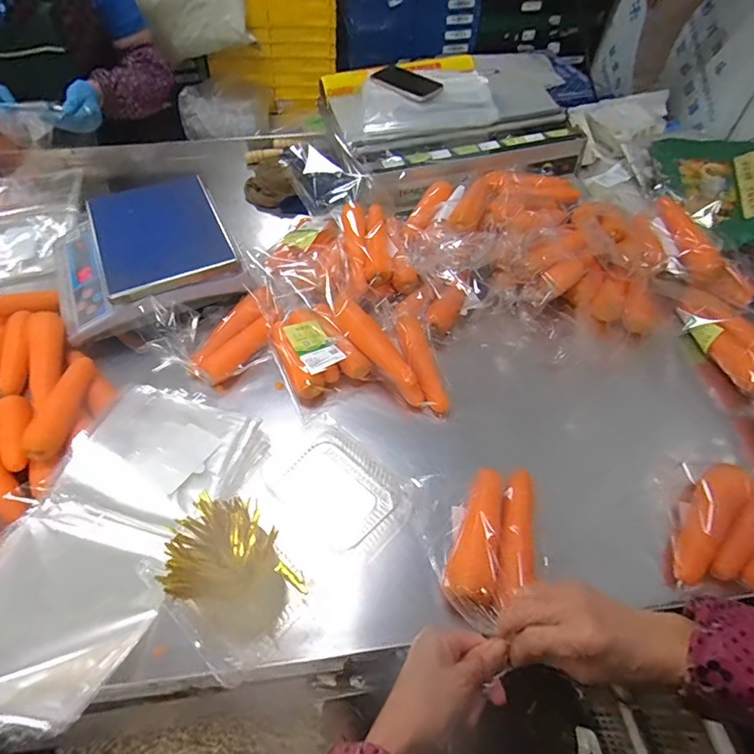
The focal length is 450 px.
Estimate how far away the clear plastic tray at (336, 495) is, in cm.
61.6
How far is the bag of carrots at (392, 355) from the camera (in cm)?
71.6
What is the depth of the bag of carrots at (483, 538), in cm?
53.2
